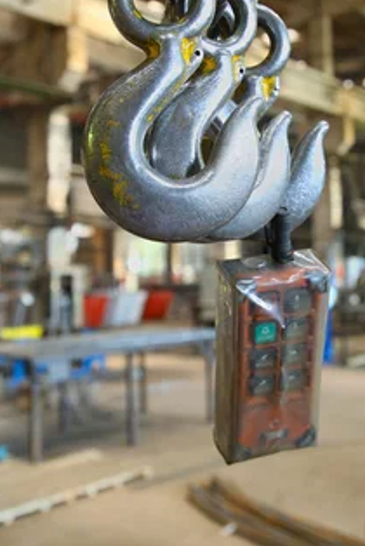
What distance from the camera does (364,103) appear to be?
48.3 feet

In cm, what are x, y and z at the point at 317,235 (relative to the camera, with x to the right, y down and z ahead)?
(282, -79, 1471)

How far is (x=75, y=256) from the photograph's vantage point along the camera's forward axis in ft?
66.3

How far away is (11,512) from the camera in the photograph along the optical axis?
5.10 meters

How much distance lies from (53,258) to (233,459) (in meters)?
8.18

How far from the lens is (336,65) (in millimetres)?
18913

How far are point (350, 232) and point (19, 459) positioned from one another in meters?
12.6

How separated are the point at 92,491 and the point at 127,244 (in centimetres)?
1260

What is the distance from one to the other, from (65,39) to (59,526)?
6352mm

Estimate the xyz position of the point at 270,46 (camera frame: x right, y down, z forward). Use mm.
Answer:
(128, -333, 1017)

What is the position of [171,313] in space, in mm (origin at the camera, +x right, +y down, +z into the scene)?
(-236, 879, 15727)

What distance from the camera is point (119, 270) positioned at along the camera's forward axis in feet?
58.1

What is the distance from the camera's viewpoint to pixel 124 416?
28.5ft

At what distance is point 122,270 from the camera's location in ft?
58.4

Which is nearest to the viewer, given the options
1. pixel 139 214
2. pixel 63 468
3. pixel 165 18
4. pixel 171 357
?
pixel 139 214

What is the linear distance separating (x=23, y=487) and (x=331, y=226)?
10.1 m

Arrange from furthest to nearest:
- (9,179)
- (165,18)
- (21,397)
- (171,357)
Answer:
(9,179)
(171,357)
(21,397)
(165,18)

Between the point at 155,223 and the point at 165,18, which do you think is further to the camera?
the point at 165,18

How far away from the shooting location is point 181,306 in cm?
1599

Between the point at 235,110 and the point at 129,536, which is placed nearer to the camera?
the point at 235,110

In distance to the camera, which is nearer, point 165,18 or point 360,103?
point 165,18

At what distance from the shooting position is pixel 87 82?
12.2 meters

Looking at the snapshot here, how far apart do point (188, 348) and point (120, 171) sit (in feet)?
45.2
